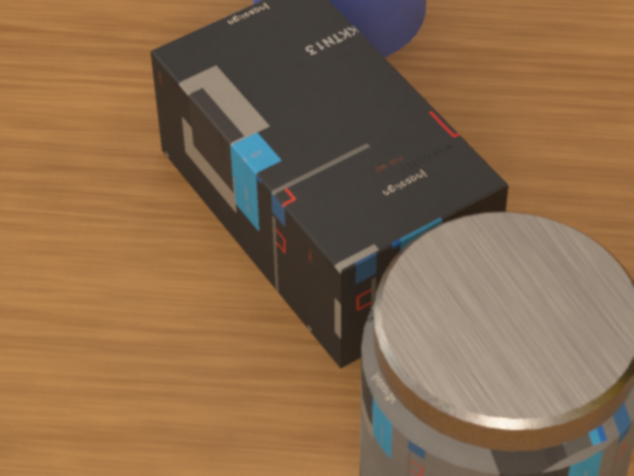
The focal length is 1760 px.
In this image, the depth of the jar at pixel (499, 354) is roughly 0.501 m.
The camera depth at the spot at pixel (275, 263) is 0.658 m.
The estimated depth of the box at pixel (313, 156) from the camera is 0.638 m.
Of the spot at pixel (240, 1) and the spot at pixel (383, 368), the camera is closer to the spot at pixel (383, 368).
Measured from the camera, the spot at pixel (271, 63) is 0.669 m away.
